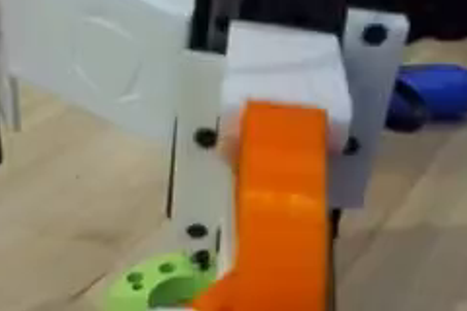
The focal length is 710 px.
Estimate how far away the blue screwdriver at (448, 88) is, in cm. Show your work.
Physical size ≈ 4.7 cm
Opposite edges: (448, 65), (448, 121)
Size in the image = 121 − 65 = 56 px
Depth = focal length × physical size ÷ size in the image = 710 × 4.7 ÷ 56 = 59.6 cm
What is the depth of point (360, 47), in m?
0.224
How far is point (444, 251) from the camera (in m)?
0.472
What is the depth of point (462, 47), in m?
0.757
